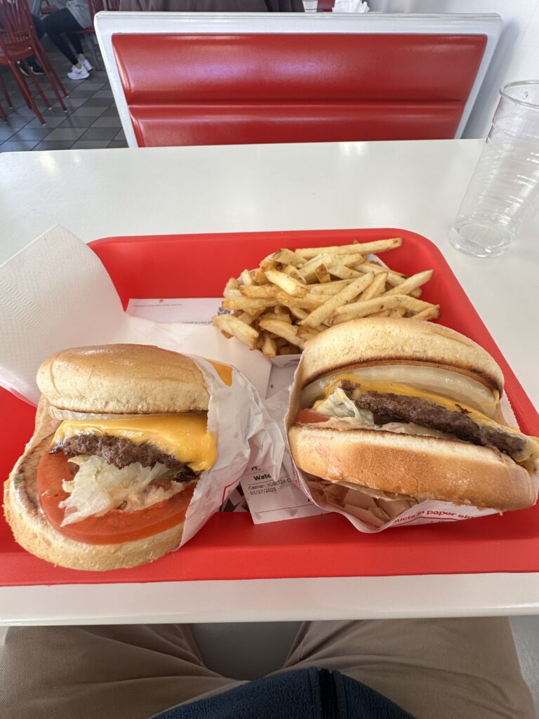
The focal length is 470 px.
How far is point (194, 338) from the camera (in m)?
0.313
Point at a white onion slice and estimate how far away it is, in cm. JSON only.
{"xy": [416, 380], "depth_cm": 21.2}
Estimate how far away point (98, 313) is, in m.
0.298
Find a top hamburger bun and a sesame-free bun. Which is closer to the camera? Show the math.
Top hamburger bun: at (396, 349), depth ≈ 21.0 cm
Sesame-free bun: at (413, 467), depth ≈ 18.4 cm
Compare the depths: 18.4 < 21.0
Answer: sesame-free bun
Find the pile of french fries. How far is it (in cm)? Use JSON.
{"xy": [316, 295], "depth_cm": 28.5}
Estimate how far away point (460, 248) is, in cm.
35.9
